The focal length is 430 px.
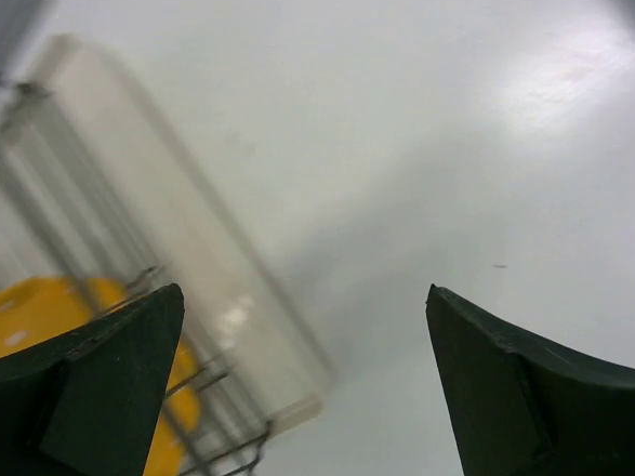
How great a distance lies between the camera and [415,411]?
1.151 feet

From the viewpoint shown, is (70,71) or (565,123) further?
(70,71)

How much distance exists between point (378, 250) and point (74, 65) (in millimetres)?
326

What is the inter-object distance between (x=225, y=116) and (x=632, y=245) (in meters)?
0.311

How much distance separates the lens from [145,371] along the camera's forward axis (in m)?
0.120

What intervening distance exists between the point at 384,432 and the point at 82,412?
0.326 m

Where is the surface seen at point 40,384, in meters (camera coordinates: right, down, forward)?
(-0.050, 0.026, 0.075)

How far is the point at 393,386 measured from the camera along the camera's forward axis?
1.159 feet

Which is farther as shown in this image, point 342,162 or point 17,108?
point 17,108

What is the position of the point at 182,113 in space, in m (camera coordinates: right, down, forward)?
(-0.117, -0.108, 0.369)

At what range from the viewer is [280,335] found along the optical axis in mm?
372

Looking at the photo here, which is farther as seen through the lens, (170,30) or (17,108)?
(17,108)

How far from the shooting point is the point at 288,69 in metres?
0.326

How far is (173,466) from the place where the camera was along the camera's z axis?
32.0 cm

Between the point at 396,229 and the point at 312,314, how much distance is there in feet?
0.346

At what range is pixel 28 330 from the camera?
31.7 cm

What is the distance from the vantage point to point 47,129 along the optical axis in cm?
40.0
